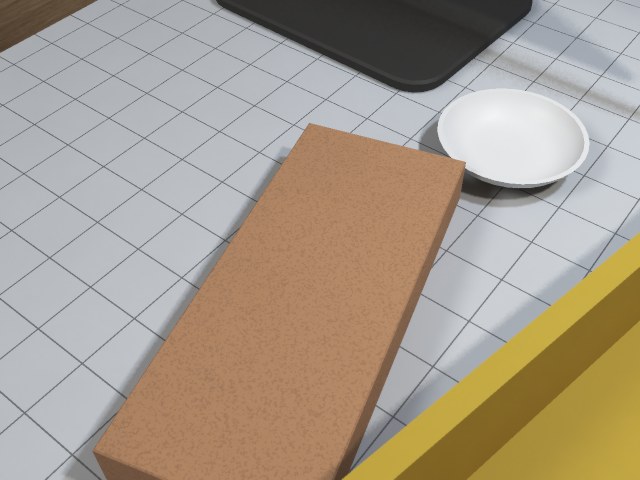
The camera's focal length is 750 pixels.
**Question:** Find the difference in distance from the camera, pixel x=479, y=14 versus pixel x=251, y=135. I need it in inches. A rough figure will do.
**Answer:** by 3 inches

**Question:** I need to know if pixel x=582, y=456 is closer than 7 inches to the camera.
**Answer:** No.

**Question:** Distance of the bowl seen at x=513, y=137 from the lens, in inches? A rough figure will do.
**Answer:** Its depth is about 19 inches.

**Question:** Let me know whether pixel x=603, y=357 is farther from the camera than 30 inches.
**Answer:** No.

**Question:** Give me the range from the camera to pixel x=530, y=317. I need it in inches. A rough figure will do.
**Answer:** Roughly 15 inches from the viewpoint.

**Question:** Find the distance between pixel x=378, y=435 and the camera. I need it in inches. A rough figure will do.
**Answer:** Roughly 14 inches from the viewpoint.

